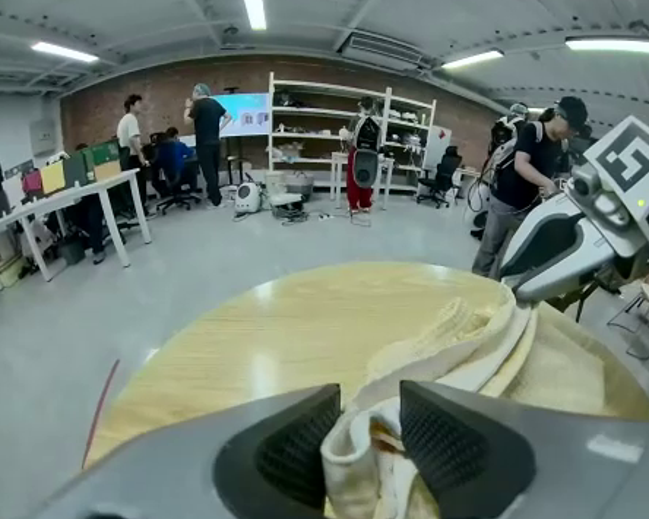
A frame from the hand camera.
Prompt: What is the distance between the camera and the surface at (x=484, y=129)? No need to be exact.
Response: Approximately 4.1 meters.

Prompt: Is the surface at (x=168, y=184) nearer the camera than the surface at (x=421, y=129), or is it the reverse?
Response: The surface at (x=168, y=184).

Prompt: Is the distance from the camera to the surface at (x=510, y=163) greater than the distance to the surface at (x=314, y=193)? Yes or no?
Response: No.

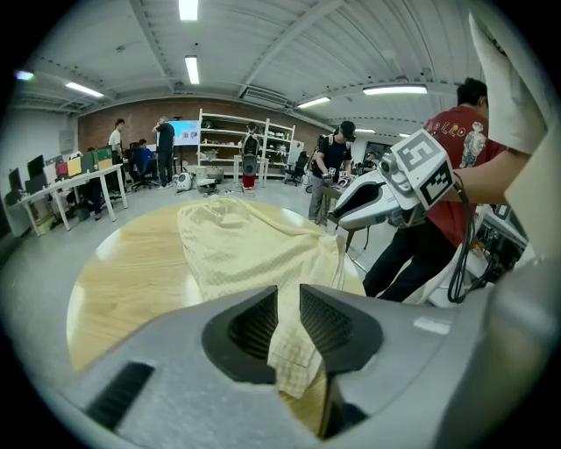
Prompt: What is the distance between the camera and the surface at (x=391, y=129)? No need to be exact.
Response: Approximately 3.3 meters.

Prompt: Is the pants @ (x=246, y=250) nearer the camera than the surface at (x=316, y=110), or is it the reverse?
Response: The pants @ (x=246, y=250).

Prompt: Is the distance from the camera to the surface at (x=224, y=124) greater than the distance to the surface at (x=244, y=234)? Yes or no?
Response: Yes.

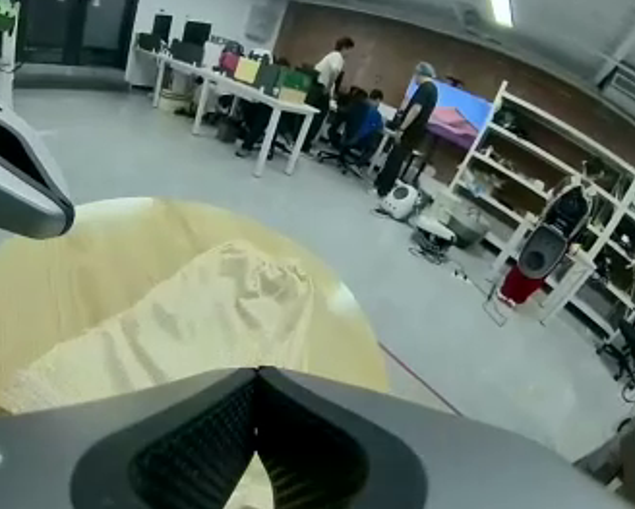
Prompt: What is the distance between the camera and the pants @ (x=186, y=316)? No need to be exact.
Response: Approximately 0.3 meters.

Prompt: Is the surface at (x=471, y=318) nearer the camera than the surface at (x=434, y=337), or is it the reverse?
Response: The surface at (x=434, y=337).

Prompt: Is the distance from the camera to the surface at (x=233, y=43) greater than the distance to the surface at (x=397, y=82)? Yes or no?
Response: No.

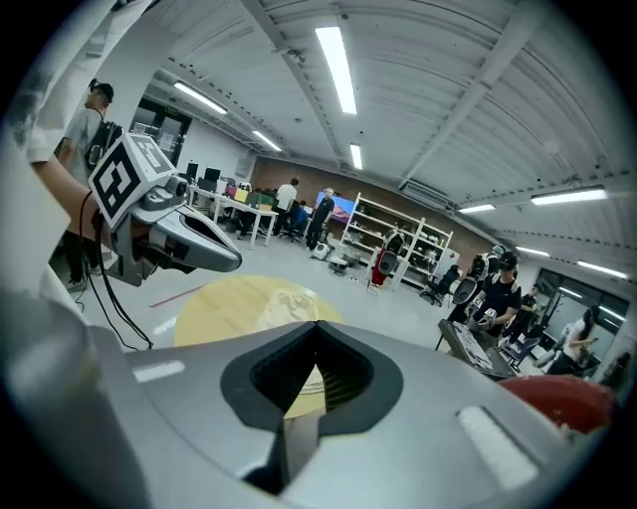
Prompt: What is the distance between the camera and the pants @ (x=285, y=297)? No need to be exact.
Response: Approximately 0.6 meters.

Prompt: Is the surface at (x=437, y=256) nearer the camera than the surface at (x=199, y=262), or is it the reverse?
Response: The surface at (x=199, y=262).

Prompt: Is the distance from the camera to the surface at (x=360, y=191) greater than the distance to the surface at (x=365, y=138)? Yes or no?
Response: Yes.

